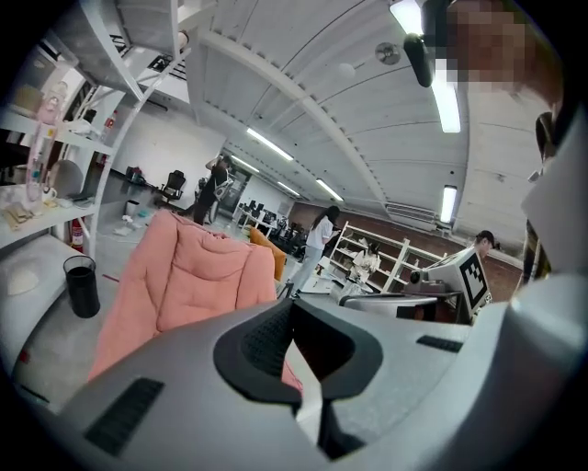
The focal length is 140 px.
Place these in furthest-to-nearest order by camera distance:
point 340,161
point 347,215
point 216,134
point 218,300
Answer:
point 347,215 > point 216,134 > point 340,161 > point 218,300

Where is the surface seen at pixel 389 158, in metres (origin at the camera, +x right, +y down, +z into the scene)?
(1.748, -1.363, 2.043)

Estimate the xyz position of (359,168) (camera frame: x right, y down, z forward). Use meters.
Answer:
(1.384, -1.343, 2.554)

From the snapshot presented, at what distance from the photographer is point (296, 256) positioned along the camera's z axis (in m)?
4.125

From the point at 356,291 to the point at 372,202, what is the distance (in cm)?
288.4

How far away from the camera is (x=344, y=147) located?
2.170 m

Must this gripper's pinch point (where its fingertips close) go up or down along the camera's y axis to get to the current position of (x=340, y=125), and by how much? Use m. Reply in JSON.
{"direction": "up", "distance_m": 1.852}

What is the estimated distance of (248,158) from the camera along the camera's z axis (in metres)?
4.428

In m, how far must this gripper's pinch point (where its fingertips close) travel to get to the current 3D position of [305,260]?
2.101

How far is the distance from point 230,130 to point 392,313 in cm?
474.6

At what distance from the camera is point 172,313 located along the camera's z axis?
0.426 metres

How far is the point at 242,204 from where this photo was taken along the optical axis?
4.428 metres

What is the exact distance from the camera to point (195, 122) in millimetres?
2943

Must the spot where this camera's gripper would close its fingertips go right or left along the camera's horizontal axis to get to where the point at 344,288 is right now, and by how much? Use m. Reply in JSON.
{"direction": "right", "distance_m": 0.932}

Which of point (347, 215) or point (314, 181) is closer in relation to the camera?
point (314, 181)

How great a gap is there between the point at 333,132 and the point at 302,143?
3.822 ft

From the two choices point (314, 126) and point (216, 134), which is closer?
point (314, 126)

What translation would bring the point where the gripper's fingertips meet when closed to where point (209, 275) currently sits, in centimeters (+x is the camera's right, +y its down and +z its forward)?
(-40.6, 14.6, 48.4)

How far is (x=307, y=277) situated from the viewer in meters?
2.195

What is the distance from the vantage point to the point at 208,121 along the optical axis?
3035 millimetres

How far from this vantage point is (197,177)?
11.598 feet

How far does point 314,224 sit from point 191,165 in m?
3.990

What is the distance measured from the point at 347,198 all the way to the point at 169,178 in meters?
5.499

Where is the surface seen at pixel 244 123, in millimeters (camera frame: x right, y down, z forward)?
(-1207, -2801, 2891)

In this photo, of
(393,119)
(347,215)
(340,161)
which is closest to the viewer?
(393,119)

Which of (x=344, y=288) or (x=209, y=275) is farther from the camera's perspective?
(x=344, y=288)

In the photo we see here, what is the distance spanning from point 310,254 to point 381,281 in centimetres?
253.4
